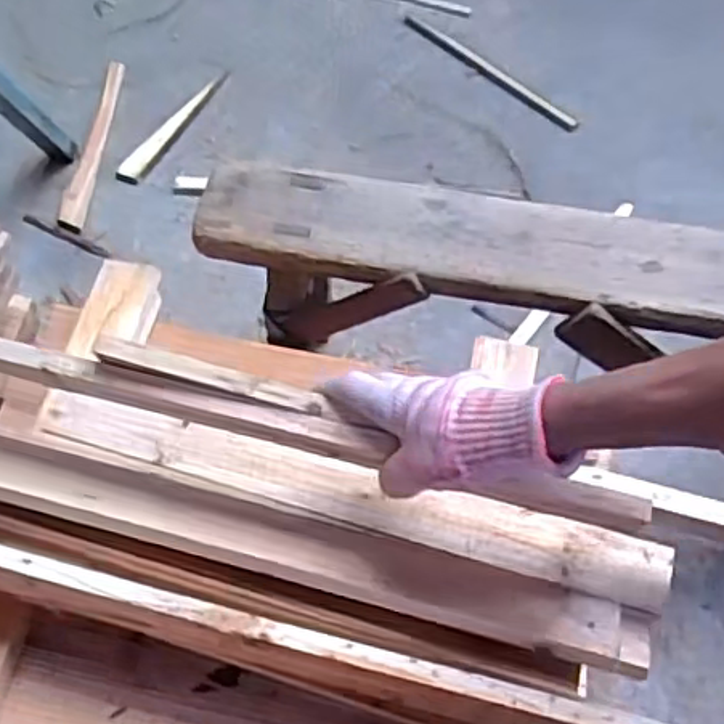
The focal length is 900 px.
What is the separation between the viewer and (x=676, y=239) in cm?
109.0

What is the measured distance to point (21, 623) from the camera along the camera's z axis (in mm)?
653

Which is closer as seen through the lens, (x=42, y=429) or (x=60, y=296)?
(x=42, y=429)

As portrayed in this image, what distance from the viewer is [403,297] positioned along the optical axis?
1.101 metres

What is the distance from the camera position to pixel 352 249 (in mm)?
1088

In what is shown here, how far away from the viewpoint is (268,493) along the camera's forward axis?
680 mm

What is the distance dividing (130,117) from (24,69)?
29.3cm

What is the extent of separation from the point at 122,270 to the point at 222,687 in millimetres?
370

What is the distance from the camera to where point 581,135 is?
1.761m

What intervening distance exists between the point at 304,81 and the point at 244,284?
51.2 centimetres

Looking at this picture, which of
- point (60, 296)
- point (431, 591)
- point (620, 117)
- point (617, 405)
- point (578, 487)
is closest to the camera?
point (617, 405)

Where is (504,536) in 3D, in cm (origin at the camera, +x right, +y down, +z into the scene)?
(10.5, 12.9, 66.0)

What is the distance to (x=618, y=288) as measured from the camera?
104.9 cm

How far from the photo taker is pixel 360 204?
1.114 metres

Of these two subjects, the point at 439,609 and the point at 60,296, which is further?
the point at 60,296

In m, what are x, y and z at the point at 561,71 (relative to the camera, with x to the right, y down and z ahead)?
(0.391, -0.571, 1.787)

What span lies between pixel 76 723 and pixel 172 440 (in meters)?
0.217

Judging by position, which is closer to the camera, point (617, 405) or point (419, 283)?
point (617, 405)

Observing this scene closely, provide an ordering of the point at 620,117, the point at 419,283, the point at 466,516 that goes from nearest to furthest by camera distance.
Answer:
the point at 466,516 → the point at 419,283 → the point at 620,117

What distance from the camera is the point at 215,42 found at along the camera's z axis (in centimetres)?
186.4

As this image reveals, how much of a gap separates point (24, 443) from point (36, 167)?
1.140m

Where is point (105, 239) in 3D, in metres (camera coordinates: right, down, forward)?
(-0.472, -0.224, 1.643)

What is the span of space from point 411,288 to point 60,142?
36.93 inches
